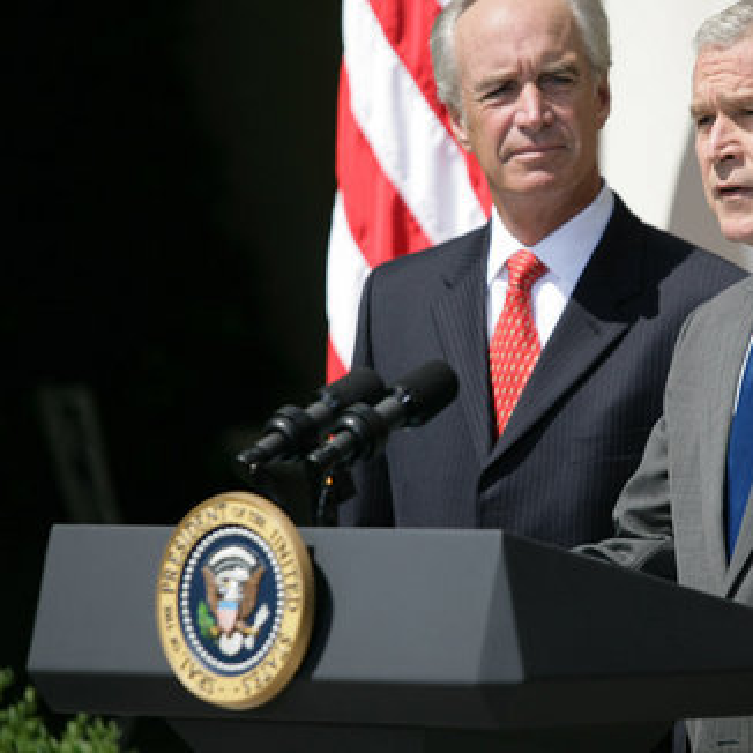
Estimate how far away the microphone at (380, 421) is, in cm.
1257.7
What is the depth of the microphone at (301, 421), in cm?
1253.6
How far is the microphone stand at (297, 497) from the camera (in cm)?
1252.7
